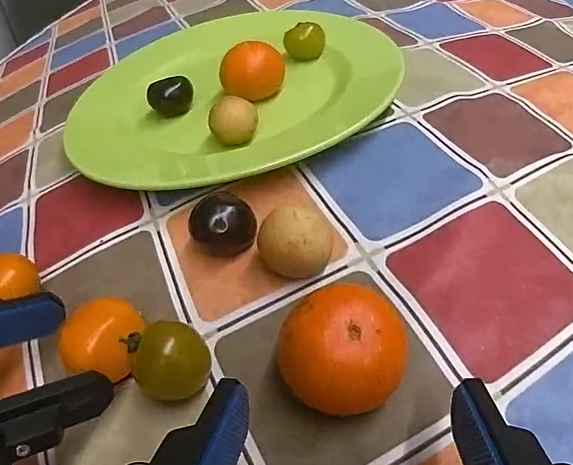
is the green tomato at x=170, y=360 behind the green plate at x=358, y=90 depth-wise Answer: No.
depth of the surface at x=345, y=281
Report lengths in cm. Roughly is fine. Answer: About 18 centimeters.
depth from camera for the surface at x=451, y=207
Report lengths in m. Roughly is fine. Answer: About 0.20 meters.
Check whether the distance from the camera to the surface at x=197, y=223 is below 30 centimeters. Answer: Yes.
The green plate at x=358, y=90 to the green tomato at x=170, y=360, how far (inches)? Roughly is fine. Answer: About 7 inches.
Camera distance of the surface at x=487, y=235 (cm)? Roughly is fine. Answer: About 18 centimeters.
